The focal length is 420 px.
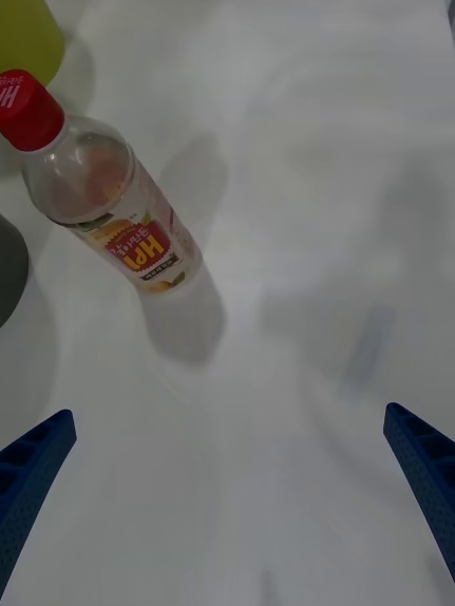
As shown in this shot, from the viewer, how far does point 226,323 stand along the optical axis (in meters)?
0.354

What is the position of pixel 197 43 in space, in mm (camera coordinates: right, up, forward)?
(-33, 288, 456)

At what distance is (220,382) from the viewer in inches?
13.39

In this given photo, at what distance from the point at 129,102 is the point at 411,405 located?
1.348 feet

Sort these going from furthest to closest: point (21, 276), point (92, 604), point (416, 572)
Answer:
point (21, 276), point (92, 604), point (416, 572)

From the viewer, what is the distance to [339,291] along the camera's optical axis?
1.112 ft

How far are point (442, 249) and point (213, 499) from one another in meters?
0.267

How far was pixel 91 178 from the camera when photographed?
9.02 inches

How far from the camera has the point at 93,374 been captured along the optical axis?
36.8cm

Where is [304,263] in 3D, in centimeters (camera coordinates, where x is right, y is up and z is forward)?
(6.6, 3.4, 35.3)

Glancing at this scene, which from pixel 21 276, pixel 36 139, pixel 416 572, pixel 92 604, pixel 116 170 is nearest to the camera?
pixel 36 139

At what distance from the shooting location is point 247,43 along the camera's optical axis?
0.440 m

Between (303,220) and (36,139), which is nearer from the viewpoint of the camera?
(36,139)

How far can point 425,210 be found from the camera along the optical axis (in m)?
0.342

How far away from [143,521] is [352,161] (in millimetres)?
351

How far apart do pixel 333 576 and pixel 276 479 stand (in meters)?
0.072

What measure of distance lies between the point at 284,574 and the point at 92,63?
0.549 metres

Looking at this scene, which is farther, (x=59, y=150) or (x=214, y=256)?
(x=214, y=256)

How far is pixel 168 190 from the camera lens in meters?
0.408

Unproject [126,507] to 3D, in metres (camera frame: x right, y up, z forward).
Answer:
(-0.080, -0.162, 0.328)

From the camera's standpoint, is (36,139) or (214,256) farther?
(214,256)

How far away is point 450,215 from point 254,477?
0.858ft

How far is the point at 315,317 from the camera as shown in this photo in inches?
13.28
